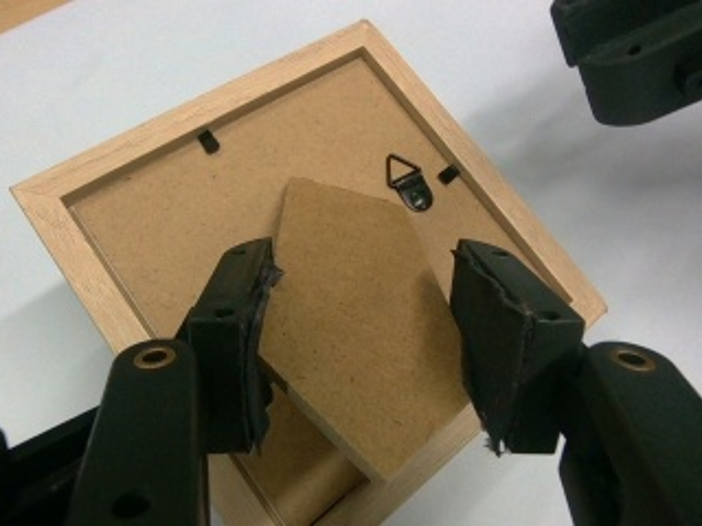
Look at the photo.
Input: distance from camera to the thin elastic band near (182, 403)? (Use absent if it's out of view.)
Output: absent
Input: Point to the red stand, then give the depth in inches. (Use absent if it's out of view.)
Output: absent
